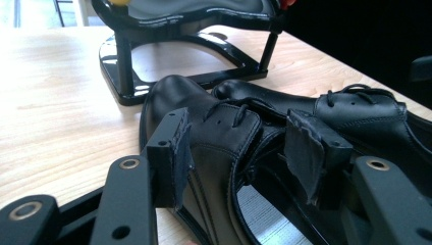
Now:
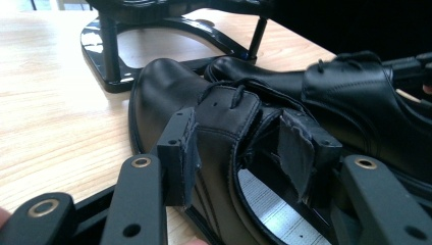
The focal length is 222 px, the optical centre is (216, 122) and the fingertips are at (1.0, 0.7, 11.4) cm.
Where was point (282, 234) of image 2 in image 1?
out of view
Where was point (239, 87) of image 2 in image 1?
[242, 106]
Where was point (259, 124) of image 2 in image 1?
[258, 142]
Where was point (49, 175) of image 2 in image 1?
[64, 184]
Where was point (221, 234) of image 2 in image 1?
[219, 243]
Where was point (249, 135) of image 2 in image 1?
[248, 153]
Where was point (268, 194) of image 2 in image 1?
[271, 211]
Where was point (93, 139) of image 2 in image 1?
[105, 150]
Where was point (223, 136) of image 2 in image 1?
[224, 154]
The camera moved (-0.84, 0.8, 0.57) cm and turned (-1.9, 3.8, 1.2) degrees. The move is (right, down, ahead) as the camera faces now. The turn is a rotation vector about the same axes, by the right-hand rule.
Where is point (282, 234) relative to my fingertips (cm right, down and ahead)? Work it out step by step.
In image 1: out of view, so can't triangulate
Depth by eye: about 17.1 cm
Right of the camera = (x - centre x) * depth / focal length = (282 - 216) * 17.1 / 222 = 5.1 cm
Down from the camera = (y - centre y) * depth / focal length = (234 - 122) * 17.1 / 222 = 8.6 cm
From the fingertips = (right, down, depth) - fingertips = (5.1, 8.6, 17.1) - (1.0, 0.7, 11.4) = (4.1, 7.9, 5.7) cm
Would the fingertips close on that exact spot? no
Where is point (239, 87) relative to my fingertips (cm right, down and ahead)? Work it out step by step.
In image 1: (242, 106)
Lens distortion: small
With the camera's turn undone = (242, 106) rotated by (1.9, -3.8, -1.2) degrees = (227, 98)
Shift in x = 227 - 239 = -12 px
Pixels from centre = 227 - 216 = 11 px
Depth = (focal length * move right - pixels from centre * move ahead) / shift = (222 * (-0.84) - 11 * 0.57) / (-12) = (-186.48 - 6.27) / (-12) = -192.75 / (-12) = 16.1 cm
Right of the camera = (x - centre x) * depth / focal length = (239 - 216) * 16.1 / 222 = 1.7 cm
Down from the camera = (y - centre y) * depth / focal length = (87 - 122) * 16.1 / 222 = -2.5 cm
From the fingertips = (right, down, depth) - fingertips = (1.7, -2.5, 16.1) - (1.0, 0.7, 11.4) = (0.7, -3.2, 4.7) cm
Would the fingertips close on that exact spot? no
